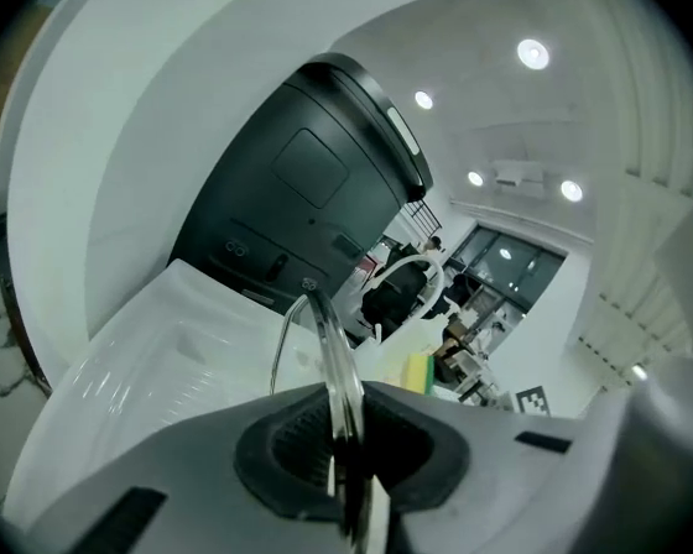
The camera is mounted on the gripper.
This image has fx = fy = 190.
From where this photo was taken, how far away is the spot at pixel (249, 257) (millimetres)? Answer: 431
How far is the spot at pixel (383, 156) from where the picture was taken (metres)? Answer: 0.444
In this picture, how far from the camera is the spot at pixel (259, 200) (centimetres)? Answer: 38.0
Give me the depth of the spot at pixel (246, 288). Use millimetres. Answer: 467
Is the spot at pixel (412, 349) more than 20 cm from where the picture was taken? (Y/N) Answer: Y
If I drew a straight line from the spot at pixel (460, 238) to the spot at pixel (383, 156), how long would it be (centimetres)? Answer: 611.5
